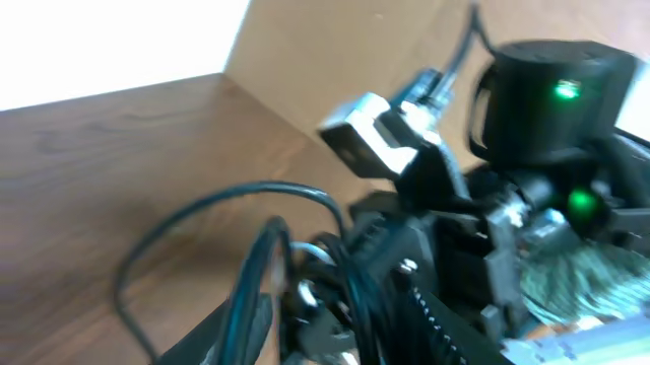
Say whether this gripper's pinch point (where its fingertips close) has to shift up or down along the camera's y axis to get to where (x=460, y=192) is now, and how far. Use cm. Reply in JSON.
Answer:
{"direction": "up", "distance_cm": 2.9}

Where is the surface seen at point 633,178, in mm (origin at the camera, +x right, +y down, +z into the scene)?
(179, -3, 191)

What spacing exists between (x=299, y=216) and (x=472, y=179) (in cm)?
49.1

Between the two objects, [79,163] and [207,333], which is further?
[79,163]

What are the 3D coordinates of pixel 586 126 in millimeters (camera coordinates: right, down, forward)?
(147, -33, 185)

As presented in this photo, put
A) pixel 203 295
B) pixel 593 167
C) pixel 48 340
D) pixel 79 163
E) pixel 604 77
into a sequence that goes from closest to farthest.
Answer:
pixel 604 77 < pixel 593 167 < pixel 48 340 < pixel 203 295 < pixel 79 163

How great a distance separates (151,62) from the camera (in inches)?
27.63

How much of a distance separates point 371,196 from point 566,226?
5.32 inches

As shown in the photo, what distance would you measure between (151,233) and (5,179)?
18.2cm

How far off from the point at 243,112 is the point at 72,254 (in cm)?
55.6

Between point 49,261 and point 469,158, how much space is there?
33.77 inches

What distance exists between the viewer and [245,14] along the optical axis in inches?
34.95

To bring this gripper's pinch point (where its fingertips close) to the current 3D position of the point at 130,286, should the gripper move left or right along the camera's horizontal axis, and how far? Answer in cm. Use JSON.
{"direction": "left", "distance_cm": 24.0}

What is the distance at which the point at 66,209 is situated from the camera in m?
0.42

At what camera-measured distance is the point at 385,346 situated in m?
0.09

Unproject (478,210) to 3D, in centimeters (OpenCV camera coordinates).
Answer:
(7.3, 1.3, 15.8)

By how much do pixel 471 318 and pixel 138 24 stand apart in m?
0.72

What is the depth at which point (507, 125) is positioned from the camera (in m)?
0.19

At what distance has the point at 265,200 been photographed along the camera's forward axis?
65.4 centimetres

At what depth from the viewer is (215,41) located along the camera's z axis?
861mm

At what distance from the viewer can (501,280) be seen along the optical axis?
156 mm

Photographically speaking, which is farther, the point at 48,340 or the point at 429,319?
the point at 48,340

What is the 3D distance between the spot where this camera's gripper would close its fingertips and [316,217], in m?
0.61

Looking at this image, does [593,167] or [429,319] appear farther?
[593,167]

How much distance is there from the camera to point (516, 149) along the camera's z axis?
0.640 feet

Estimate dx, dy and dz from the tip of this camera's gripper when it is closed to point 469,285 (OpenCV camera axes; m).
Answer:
(0.072, 0.018, 0.070)

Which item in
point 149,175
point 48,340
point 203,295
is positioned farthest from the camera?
point 149,175
